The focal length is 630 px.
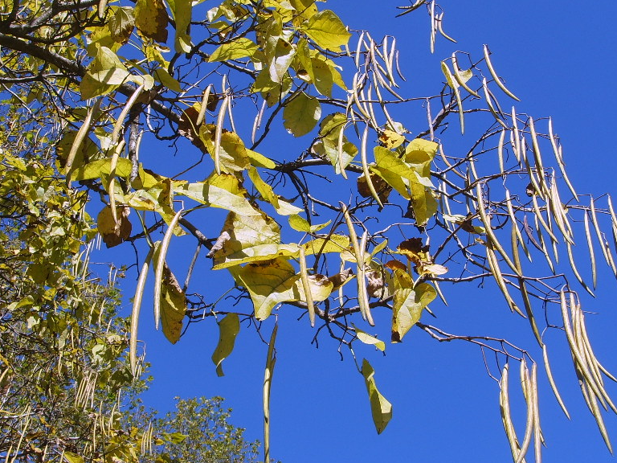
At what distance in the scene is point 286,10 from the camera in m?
1.06

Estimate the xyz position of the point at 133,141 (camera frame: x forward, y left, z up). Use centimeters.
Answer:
(122, 33, 17)

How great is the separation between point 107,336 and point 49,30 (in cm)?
123

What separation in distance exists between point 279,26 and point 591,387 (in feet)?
2.28

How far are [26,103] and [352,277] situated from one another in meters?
1.86

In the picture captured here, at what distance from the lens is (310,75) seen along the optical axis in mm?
1024

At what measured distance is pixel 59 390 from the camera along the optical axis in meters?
3.01

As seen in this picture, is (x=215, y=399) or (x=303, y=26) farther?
(x=215, y=399)

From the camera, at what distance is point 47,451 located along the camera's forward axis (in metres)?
2.47

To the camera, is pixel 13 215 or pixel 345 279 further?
pixel 13 215

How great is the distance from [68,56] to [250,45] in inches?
63.6

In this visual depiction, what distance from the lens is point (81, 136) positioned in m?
0.74

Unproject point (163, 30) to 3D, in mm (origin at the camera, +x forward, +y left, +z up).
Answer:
(961, 218, 302)

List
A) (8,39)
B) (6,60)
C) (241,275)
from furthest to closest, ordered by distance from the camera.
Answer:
(6,60) > (8,39) > (241,275)

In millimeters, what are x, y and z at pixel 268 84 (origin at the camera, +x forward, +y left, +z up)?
(1030, 64, 238)

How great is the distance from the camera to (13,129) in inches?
133

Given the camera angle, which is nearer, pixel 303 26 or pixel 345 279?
pixel 345 279

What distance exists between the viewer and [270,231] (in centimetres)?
80

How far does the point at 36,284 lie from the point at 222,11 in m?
1.54

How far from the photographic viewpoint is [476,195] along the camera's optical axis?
102cm

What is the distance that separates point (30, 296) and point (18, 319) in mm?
292

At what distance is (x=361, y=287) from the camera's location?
2.23 feet

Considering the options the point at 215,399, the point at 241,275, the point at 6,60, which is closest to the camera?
the point at 241,275
